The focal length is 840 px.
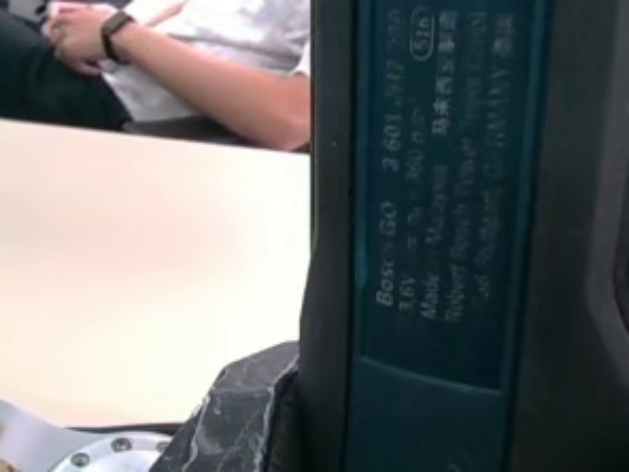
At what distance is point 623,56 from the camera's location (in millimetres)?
57

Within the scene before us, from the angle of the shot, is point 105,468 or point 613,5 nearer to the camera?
point 613,5

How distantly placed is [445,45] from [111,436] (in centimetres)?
20.0

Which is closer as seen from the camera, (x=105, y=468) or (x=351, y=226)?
(x=351, y=226)

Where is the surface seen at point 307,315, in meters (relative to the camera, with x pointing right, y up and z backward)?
(0.000, -0.007, -0.072)

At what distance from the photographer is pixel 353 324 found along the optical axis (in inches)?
2.65

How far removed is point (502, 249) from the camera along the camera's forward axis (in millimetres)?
60

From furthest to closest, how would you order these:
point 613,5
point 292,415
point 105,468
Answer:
point 105,468
point 292,415
point 613,5

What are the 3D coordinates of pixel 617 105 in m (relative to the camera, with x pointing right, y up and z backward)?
(0.021, 0.009, -0.057)

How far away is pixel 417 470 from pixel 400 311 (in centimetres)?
1.4

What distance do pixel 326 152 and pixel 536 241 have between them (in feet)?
0.06

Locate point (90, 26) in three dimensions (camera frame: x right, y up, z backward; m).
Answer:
(-0.279, 0.264, -1.107)

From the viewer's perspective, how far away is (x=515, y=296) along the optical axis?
6.0 cm

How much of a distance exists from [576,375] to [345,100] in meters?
0.03

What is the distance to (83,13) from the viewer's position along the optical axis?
1.13 m

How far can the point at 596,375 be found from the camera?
0.06m

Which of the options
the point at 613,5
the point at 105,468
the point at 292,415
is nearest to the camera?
the point at 613,5

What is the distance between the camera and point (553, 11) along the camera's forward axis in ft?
0.18

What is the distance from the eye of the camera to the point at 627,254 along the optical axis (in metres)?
0.06

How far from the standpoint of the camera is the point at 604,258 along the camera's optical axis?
5.9cm

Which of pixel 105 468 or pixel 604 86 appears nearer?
pixel 604 86
